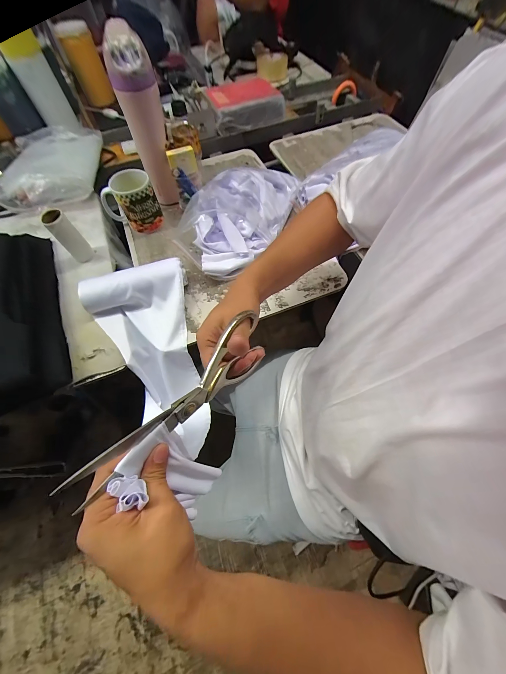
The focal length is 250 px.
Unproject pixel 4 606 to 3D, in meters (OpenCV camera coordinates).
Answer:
(-0.906, 0.987, 0.850)

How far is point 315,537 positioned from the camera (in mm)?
430

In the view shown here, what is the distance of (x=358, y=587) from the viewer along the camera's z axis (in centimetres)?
84.7

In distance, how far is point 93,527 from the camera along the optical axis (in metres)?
0.173

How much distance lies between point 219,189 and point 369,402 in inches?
18.63

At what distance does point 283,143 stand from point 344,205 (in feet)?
1.908

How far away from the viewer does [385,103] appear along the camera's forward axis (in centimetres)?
112.2

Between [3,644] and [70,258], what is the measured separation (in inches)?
52.52

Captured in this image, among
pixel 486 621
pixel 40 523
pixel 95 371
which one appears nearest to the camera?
pixel 486 621

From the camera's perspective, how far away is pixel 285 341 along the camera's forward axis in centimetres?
134.4

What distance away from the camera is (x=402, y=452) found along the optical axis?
229 mm

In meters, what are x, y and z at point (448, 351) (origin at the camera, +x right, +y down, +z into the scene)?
(0.148, 0.013, 0.189)

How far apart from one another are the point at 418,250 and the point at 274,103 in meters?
0.832

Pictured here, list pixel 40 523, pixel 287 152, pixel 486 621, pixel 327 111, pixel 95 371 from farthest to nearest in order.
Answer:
pixel 40 523, pixel 327 111, pixel 287 152, pixel 95 371, pixel 486 621

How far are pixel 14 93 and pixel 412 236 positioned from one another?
1.073 m

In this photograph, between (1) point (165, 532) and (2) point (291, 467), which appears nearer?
(1) point (165, 532)

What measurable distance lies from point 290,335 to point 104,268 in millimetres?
957

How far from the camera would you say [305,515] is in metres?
0.424

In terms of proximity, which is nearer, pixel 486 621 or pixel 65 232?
pixel 486 621

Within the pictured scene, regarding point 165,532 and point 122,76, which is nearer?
point 165,532

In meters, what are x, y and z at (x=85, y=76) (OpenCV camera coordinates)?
(-0.590, -0.910, 0.942)

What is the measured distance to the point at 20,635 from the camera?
0.806m

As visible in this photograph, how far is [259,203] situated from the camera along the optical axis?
20.54 inches
